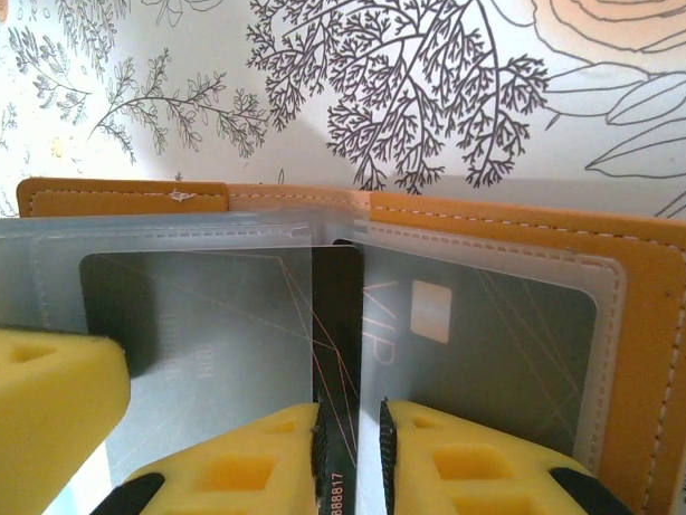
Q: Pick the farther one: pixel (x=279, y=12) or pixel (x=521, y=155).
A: Pixel (x=279, y=12)
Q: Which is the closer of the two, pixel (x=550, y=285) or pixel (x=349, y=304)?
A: Pixel (x=550, y=285)
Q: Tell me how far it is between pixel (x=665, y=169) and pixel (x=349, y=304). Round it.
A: 0.06 m
